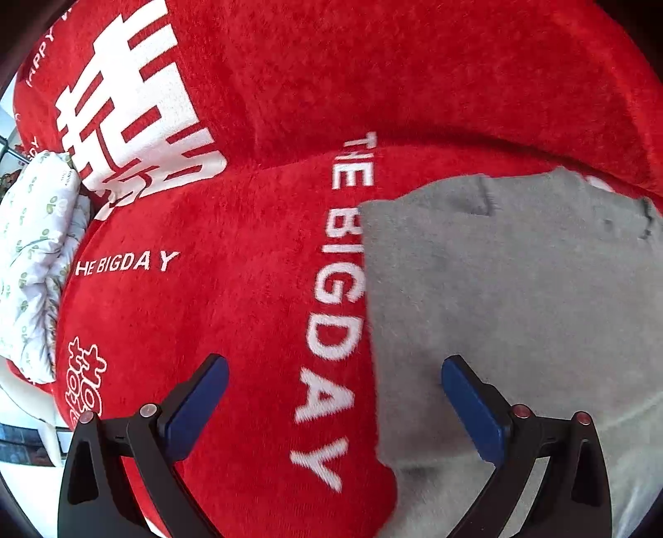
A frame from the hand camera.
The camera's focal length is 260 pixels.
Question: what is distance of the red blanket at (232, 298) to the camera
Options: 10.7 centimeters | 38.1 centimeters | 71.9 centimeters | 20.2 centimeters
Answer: 20.2 centimeters

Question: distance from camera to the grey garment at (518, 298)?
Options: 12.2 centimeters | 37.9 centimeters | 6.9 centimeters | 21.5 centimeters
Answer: 12.2 centimeters

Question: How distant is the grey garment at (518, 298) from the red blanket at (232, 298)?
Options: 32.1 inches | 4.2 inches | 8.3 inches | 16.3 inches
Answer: 8.3 inches

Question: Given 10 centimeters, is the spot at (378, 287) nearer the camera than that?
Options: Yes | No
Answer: No

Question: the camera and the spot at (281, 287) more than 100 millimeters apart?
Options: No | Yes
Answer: Yes

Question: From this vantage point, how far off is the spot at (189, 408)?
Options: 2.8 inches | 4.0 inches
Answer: 2.8 inches

